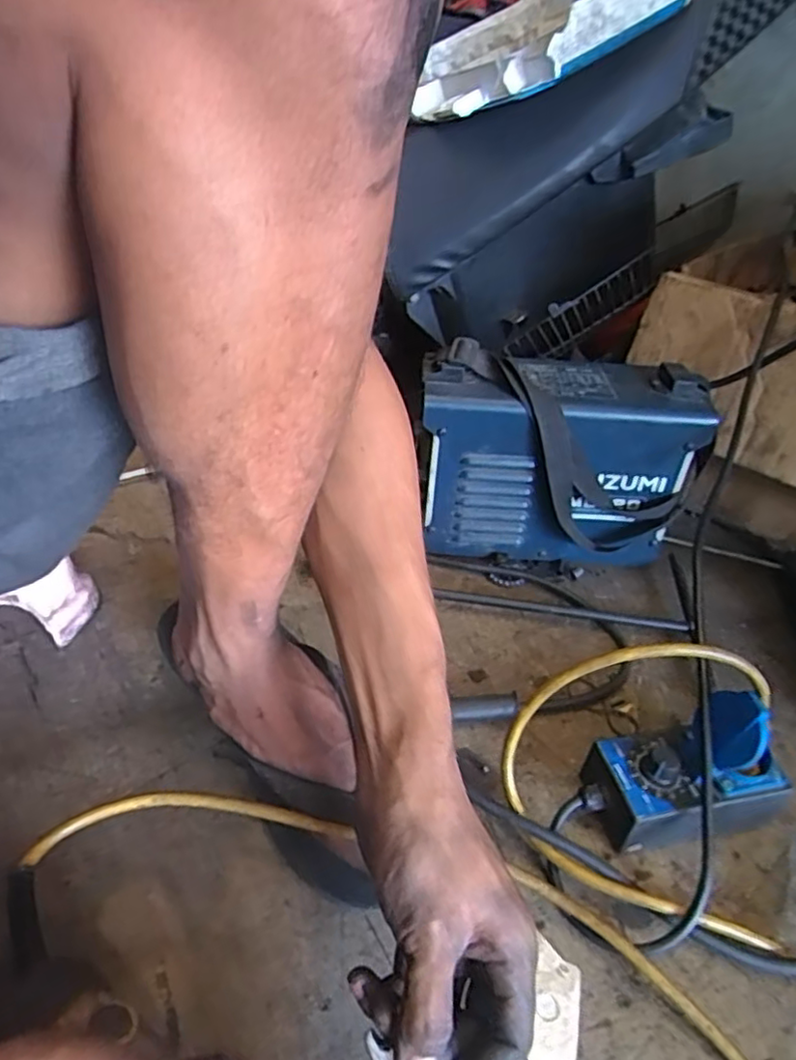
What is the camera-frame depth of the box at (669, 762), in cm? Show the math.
Opposite edges: (578, 793), (770, 714)
True size across the view ≈ 13.5 cm
Apparent size = sqrt((770 - 578)^2 + (793 - 714)^2) = 208 px
Focal length ≈ 630 px
Depth = focal length * true size / apparent size = 630 * 13.5 / 208 = 40.9 cm
